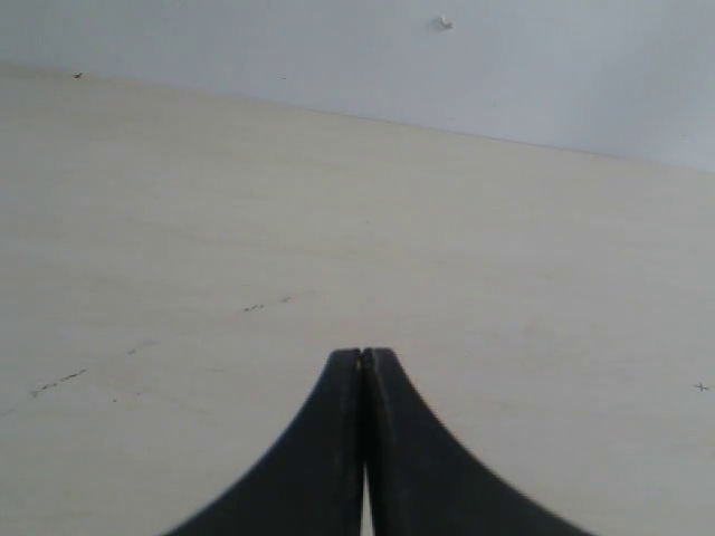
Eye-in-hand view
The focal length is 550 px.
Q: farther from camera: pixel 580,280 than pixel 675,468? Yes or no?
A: Yes.
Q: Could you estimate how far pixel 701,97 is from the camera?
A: 26.2 inches.
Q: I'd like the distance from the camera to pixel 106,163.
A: 19.7 inches.
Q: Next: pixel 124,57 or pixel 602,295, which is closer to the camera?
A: Pixel 602,295.
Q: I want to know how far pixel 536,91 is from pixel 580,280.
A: 11.2 inches.
